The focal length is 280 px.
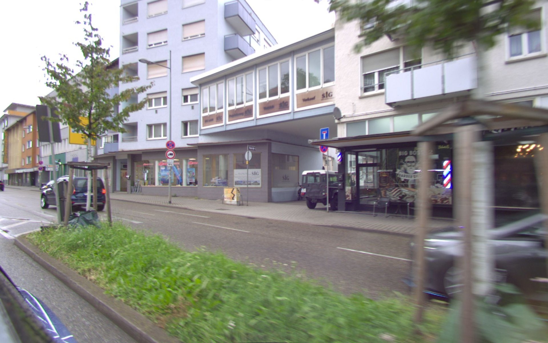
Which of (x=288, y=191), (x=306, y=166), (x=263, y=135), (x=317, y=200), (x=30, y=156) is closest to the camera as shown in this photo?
(x=317, y=200)

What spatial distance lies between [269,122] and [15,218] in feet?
41.3

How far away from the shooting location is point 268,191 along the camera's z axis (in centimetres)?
1954

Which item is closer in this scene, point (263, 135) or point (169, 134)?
point (263, 135)

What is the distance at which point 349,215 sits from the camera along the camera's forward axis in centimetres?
1272

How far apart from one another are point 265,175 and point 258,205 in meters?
2.39

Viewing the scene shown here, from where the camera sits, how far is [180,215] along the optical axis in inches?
522

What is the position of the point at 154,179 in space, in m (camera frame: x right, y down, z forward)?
(-12.51, 0.93, 30.90)

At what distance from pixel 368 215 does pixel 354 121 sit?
4255mm

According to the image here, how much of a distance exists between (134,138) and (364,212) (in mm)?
23932

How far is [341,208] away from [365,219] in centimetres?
229

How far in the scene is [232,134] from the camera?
2076 centimetres

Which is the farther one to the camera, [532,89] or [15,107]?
[15,107]

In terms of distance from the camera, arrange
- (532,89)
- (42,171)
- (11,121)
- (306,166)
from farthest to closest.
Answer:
(11,121)
(42,171)
(306,166)
(532,89)

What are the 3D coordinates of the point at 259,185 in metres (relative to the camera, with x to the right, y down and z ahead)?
(-0.72, 1.02, 19.82)

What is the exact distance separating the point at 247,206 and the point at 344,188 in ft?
21.1

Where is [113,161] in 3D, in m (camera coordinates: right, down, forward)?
(-16.62, -0.91, 30.35)

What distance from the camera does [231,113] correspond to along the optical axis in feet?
64.6

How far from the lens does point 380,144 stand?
1261 centimetres

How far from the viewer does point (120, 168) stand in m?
31.0

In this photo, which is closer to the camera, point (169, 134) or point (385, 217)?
point (385, 217)

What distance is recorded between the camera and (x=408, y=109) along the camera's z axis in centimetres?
1180

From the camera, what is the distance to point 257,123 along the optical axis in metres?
18.0
